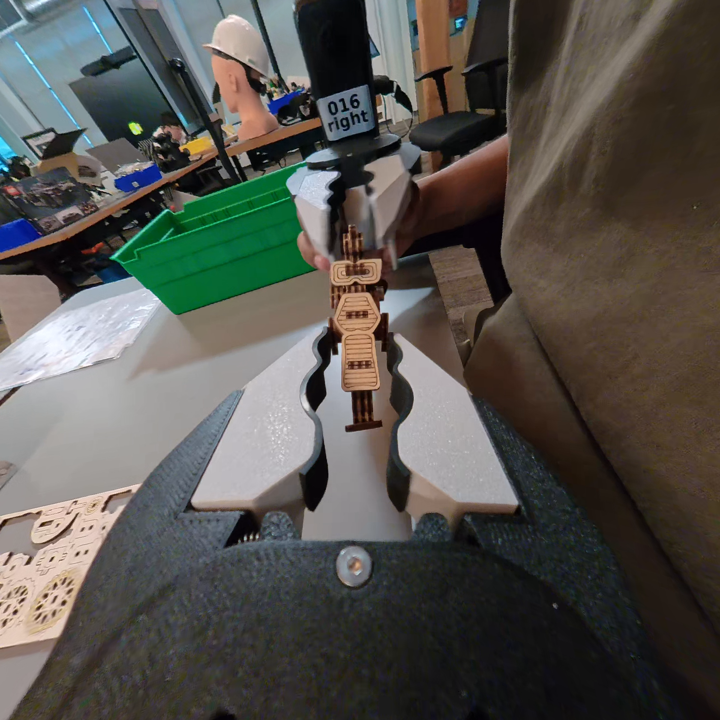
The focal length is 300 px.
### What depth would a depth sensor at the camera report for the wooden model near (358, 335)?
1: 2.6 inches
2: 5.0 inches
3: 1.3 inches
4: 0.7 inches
2

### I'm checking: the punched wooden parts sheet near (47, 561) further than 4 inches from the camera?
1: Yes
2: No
1

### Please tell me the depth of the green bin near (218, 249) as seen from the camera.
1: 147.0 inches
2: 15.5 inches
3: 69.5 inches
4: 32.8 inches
2

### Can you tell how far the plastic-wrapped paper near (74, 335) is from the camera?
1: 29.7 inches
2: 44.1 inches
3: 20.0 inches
3

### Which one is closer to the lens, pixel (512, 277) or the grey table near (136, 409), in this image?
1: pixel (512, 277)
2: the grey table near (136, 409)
1

